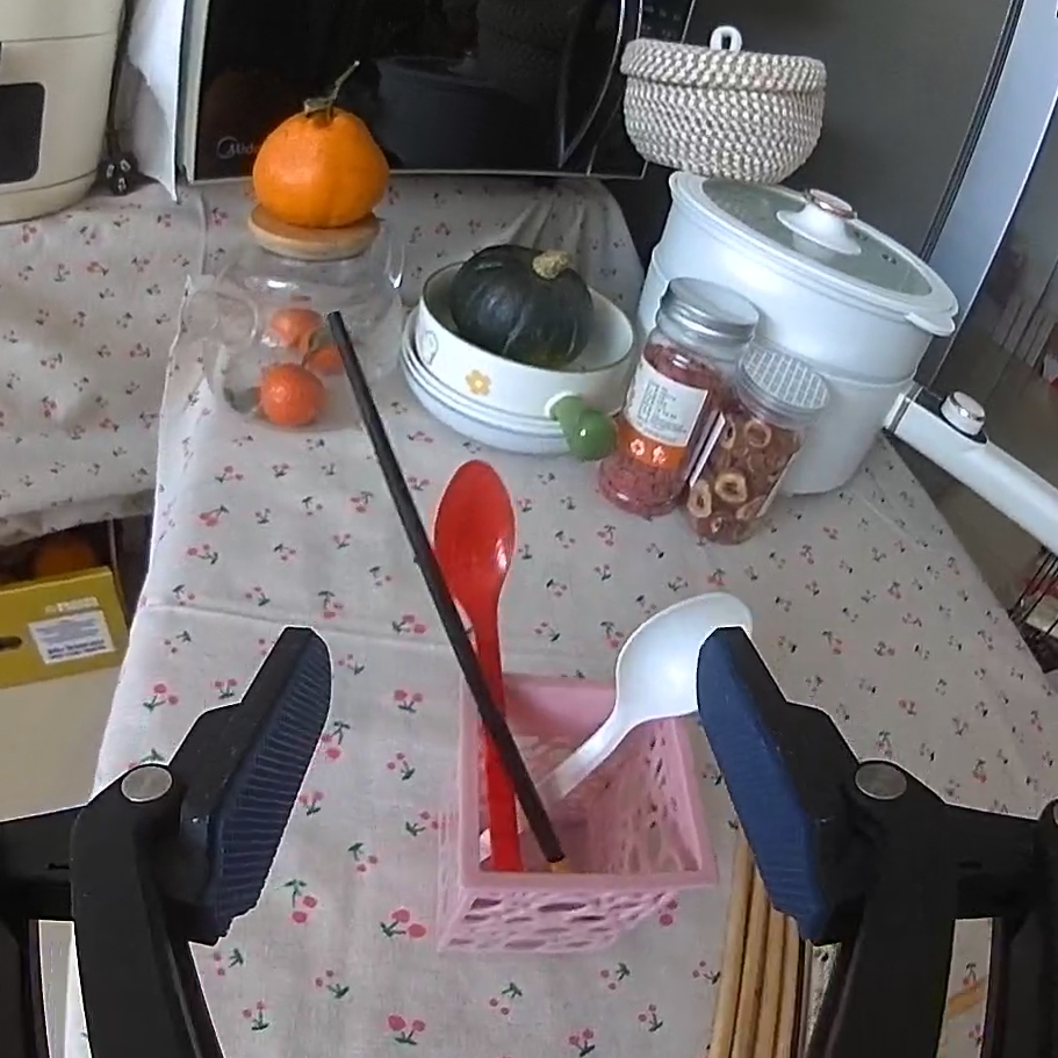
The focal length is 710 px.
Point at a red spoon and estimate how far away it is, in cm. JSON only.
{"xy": [477, 509], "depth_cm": 21.8}
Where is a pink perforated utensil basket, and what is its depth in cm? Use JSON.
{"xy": [632, 829], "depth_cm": 23.6}
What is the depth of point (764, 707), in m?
0.09
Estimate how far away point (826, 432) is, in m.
0.47
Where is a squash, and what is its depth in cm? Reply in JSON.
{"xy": [523, 304], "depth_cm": 45.1}
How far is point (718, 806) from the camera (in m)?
0.31
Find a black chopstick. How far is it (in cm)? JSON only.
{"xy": [523, 777], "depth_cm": 22.0}
